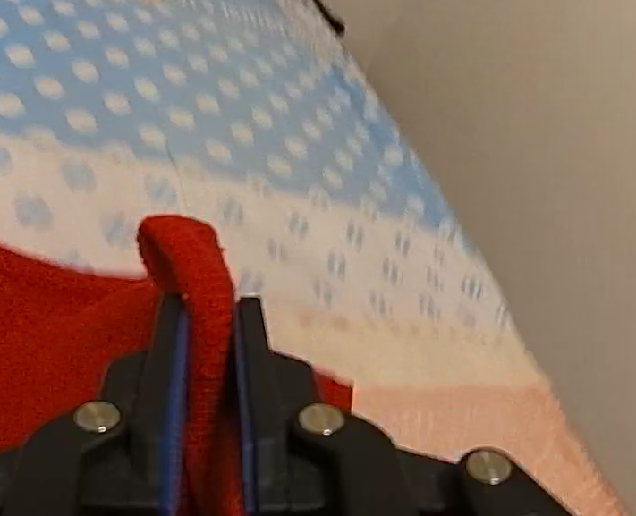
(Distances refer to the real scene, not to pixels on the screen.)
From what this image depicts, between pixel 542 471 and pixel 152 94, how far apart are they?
55.5 centimetres

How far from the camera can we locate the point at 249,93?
0.648 meters

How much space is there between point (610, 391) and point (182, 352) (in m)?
1.447

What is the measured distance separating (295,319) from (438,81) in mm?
1498

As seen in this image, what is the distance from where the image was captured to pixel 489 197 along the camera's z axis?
1581 millimetres

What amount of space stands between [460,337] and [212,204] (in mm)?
283

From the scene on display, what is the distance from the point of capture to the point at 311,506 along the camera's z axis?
7.0 centimetres

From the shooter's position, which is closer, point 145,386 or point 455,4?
point 145,386

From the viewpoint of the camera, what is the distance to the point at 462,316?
1.897ft

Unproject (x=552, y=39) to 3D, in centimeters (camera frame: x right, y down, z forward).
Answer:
(67.7, -56.6, 134.3)

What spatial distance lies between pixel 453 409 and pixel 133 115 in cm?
40.5

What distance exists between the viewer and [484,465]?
0.073 m

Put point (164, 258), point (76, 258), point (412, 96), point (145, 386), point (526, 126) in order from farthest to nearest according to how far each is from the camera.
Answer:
point (412, 96) > point (526, 126) > point (76, 258) > point (164, 258) > point (145, 386)

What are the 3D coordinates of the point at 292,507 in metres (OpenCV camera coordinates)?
(-0.002, 0.034, 0.069)

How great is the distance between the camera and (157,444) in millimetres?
73

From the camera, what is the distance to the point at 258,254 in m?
0.458

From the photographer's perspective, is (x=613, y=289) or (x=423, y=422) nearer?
(x=423, y=422)

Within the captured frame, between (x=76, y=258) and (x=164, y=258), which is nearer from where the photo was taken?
(x=164, y=258)

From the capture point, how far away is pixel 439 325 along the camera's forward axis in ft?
1.771

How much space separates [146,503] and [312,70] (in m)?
0.810

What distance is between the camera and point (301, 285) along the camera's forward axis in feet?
1.519

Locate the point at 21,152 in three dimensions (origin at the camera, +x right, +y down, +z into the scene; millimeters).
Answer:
(-233, -80, 382)

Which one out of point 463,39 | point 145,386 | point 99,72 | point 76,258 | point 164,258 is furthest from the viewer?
point 463,39
